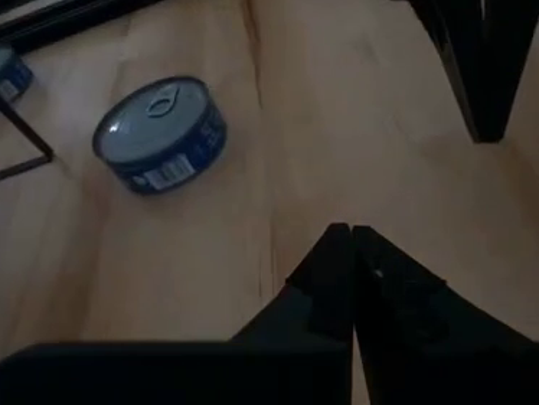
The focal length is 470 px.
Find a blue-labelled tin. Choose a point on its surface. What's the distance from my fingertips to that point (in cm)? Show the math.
Where the fingertips would meet: at (359, 249), depth ≈ 11.0 cm
Blue-labelled tin: at (160, 133), depth ≈ 29.9 cm
Forward = object depth - fingertip depth = 29.9 - 11.0 = 18.9 cm
Right of the fingertips ≈ -10.9 cm
Down from the fingertips ≈ -4.1 cm
Total distance = √(forward² + right² + down²) = √(18.9² + (-10.9)² + (-4.1)²) = 22.2 cm
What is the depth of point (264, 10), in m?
0.447
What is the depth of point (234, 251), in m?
0.256
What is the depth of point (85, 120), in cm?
40.3
